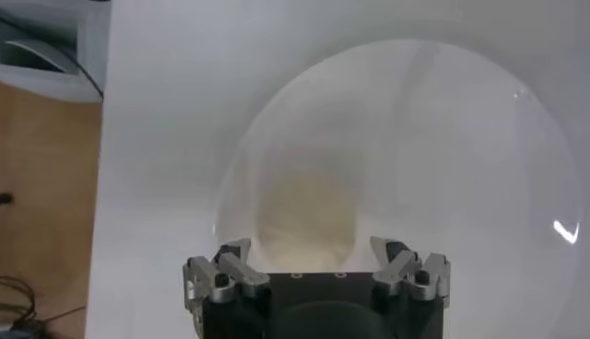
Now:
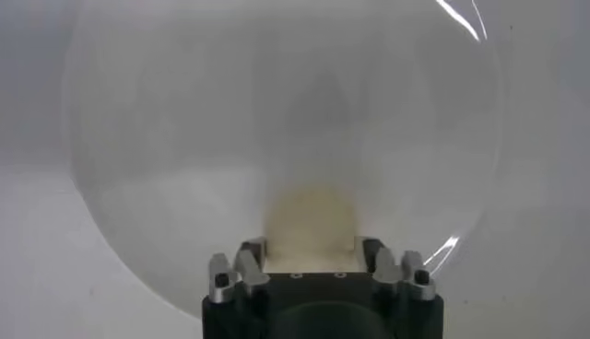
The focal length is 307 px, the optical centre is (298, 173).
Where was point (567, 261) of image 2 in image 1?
out of view
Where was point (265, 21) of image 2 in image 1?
[390, 144]
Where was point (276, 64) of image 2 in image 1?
[390, 180]
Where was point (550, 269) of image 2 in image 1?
out of view
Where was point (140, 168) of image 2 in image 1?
[261, 250]
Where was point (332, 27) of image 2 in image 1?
[443, 156]
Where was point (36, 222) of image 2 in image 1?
[164, 280]
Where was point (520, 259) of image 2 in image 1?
out of view
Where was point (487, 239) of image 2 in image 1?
out of view
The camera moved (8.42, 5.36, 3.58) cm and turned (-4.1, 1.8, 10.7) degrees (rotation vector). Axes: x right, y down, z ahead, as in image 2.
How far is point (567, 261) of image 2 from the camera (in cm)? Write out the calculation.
Same point in image 1: out of view, so can't triangulate
Estimated depth ≈ 29.9 cm
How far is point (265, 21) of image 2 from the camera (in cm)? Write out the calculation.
Same point in image 1: (390, 144)
Lens distortion: small
Corrected for the turn = (390, 144) rotated by (4.1, -1.8, -10.7) degrees = (372, 106)
Parallax in x = 372 - 265 = 107 px
Pixels from centre = 372 - 298 = 74 px
Depth = (focal length × move right - pixels from centre × move ahead) / parallax = (307 × 8.42 - 74 × 3.58) / 107 = (2584.94 - 264.92) / 107 = 2320.02 / 107 = 21.7 cm
